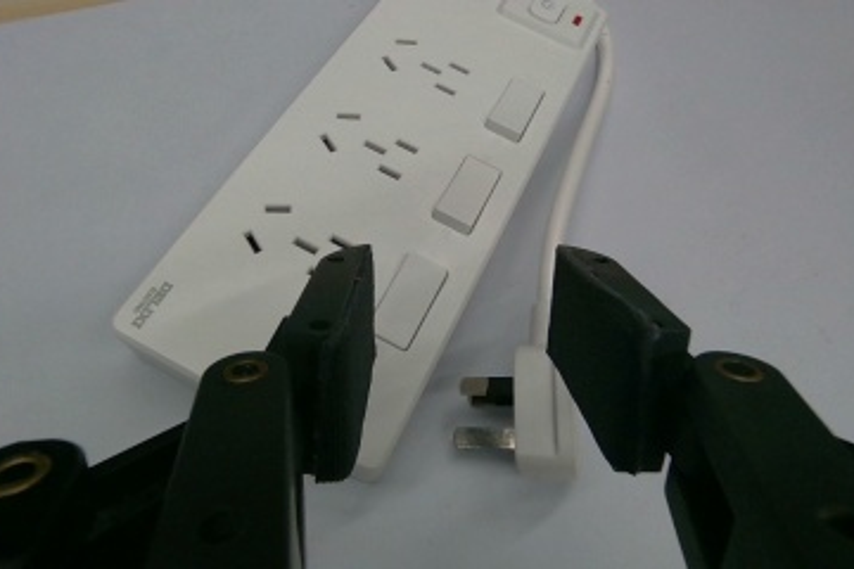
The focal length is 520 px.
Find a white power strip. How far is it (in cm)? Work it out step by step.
Location: (390, 167)
Edges: (276, 125), (491, 249)
Size in pixels = √((491 − 276)² + (249 − 125)²) = 248 px
True size ≈ 8.5 cm
Distance = focal length × true size / size in pixels = 520 × 8.5 / 248 = 17.8 cm
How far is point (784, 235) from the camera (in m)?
0.21
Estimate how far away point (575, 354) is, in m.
0.10
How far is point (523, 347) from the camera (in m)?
0.15
